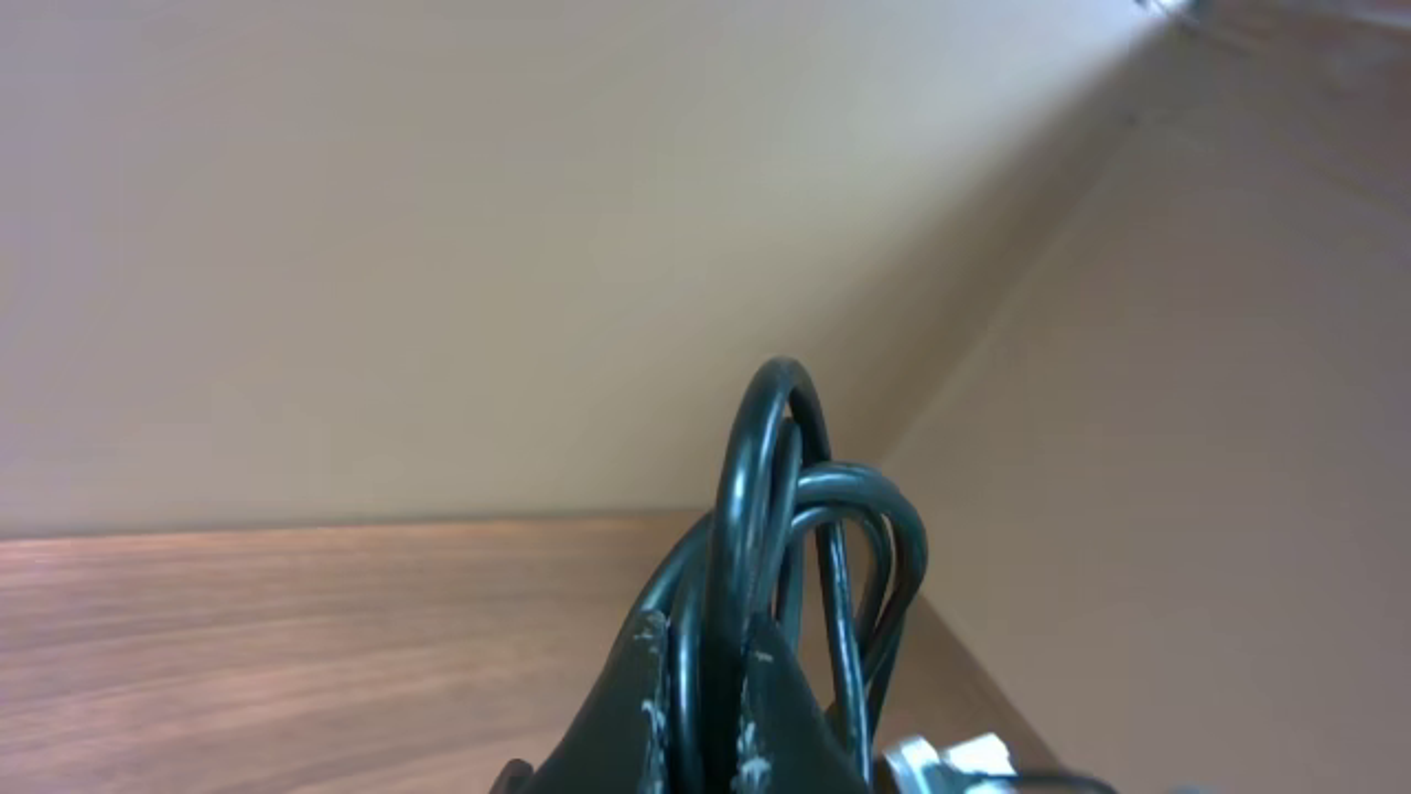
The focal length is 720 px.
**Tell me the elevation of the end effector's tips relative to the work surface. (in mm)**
456

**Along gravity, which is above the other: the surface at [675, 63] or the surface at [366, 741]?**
surface at [675, 63]

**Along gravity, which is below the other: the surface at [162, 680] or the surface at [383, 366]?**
surface at [162, 680]

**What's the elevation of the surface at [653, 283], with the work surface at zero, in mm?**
294

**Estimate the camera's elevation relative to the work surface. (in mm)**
525

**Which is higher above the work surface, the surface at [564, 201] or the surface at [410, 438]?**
surface at [564, 201]

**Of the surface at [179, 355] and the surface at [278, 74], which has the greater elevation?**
surface at [278, 74]

